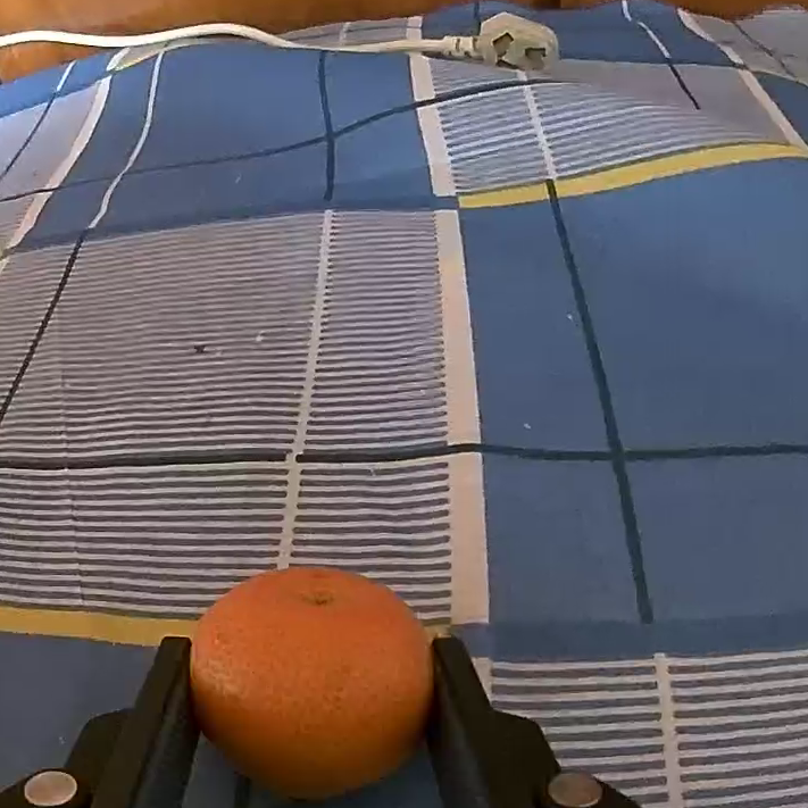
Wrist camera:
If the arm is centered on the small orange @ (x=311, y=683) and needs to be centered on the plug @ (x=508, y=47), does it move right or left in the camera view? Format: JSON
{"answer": "right"}
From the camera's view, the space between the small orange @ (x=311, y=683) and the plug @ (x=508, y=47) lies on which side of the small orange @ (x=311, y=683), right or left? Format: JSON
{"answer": "right"}
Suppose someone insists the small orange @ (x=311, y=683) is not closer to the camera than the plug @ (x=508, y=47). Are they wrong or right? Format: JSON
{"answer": "wrong"}
